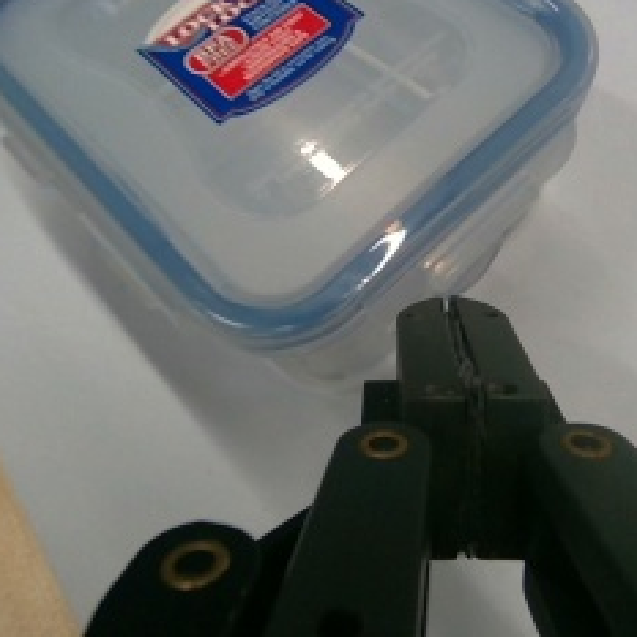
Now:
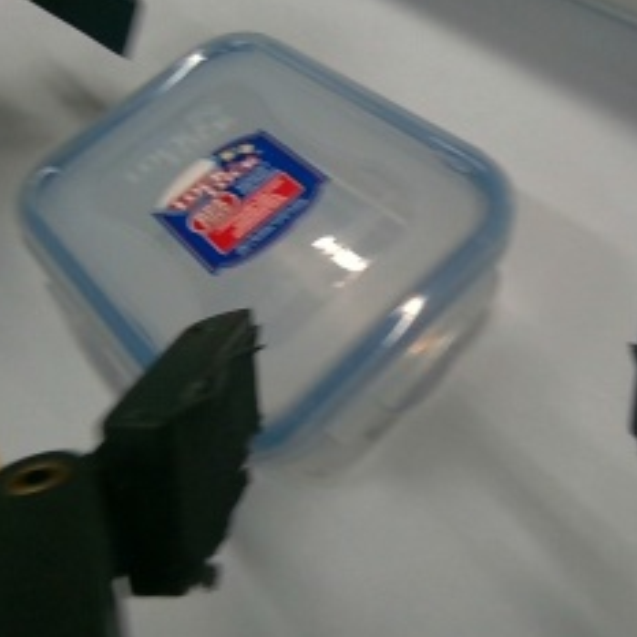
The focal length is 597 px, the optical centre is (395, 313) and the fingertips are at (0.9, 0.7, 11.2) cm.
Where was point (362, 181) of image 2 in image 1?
[403, 19]
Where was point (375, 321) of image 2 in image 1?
[428, 184]
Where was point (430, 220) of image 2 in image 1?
[489, 68]
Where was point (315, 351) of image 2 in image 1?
[353, 219]
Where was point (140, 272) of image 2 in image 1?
[124, 120]
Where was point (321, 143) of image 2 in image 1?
out of view
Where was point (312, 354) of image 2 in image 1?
[349, 222]
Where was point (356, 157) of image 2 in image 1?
out of view
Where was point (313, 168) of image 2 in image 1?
[341, 0]
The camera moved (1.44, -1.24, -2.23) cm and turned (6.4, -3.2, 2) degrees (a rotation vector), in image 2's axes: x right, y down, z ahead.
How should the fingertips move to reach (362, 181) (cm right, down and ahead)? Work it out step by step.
Match in image 1: (403, 19)
Lens distortion: small
Without the rotation = (403, 19) rotated by (-6.4, 3.2, -2) degrees = (427, 97)
Disparity in y = 97 - 181 = -84 px
Pixels from centre = 97 - 313 = -216 px
Depth = (focal length * move down - pixels from centre * move ahead) / disparity = (597 * (-1.24) - (-216) * (-2.23)) / (-84) = (-740.28 - 481.68) / (-84) = -1221.96 / (-84) = 14.5 cm
Right of the camera = (x - centre x) * depth / focal length = (362 - 395) * 14.5 / 597 = -0.8 cm
Down from the camera = (y - centre y) * depth / focal length = (181 - 313) * 14.5 / 597 = -3.2 cm
Offset = (right, down, depth) - fingertips = (-0.8, -3.2, 14.5) - (0.9, 0.7, 11.2) = (-1.7, -3.9, 3.3) cm
If I closed now, would that point be between the fingertips? no
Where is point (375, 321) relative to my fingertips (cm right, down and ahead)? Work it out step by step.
Match in image 1: (428, 184)
Lens distortion: small
Without the rotation = (428, 184) rotated by (-6.4, 3.2, -2) degrees = (457, 250)
Disparity in x = 457 - 375 = 82 px
Pixels from centre = 457 - 395 = 62 px
Depth = (focal length * move right - pixels from centre * move ahead) / disparity = (597 * 1.44 - 62 * (-2.23)) / 82 = (859.68 - (-138.26)) / 82 = 997.94 / 82 = 12.2 cm
Right of the camera = (x - centre x) * depth / focal length = (375 - 395) * 12.2 / 597 = -0.4 cm
Down from the camera = (y - centre y) * depth / focal length = (321 - 313) * 12.2 / 597 = 0.2 cm
Offset = (right, down, depth) - fingertips = (-0.4, 0.2, 12.2) - (0.9, 0.7, 11.2) = (-1.3, -0.5, 1.0) cm
If I closed now, would that point be between the fingertips? maybe
